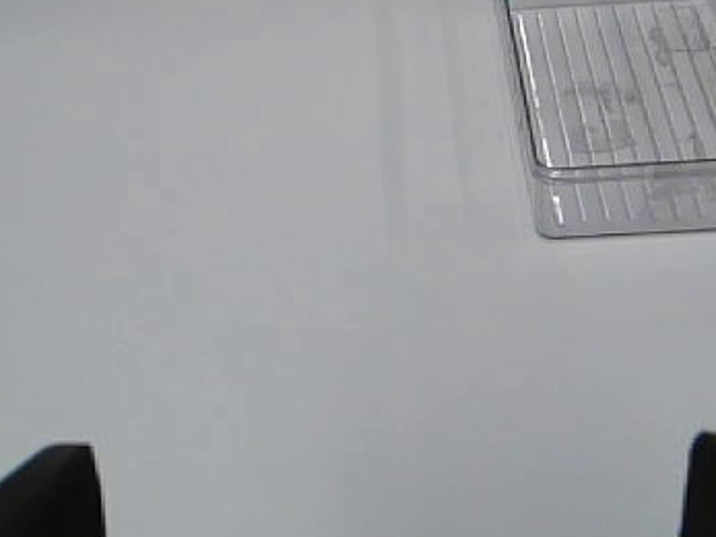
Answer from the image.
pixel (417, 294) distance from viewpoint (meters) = 0.452
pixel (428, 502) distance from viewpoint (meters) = 0.388
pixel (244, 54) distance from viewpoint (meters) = 0.564
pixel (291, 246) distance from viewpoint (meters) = 0.473
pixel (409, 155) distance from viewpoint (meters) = 0.508
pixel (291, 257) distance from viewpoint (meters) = 0.469
